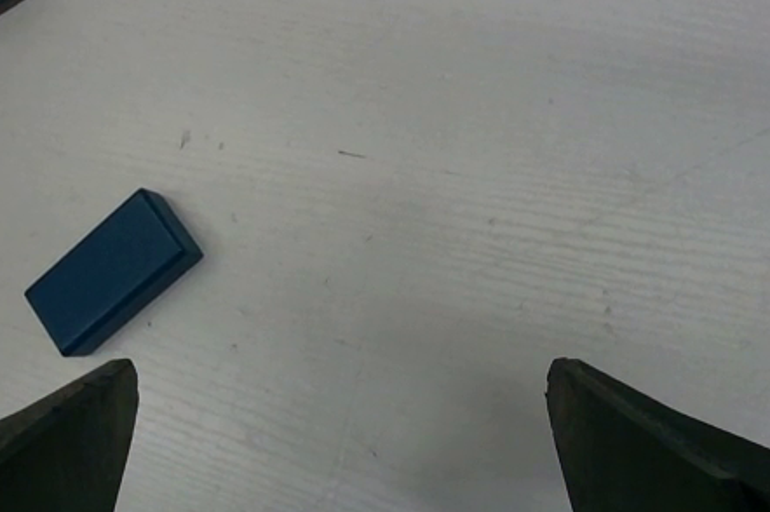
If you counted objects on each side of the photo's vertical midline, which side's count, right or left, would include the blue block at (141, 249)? Left.
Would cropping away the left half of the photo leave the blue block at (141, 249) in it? No.
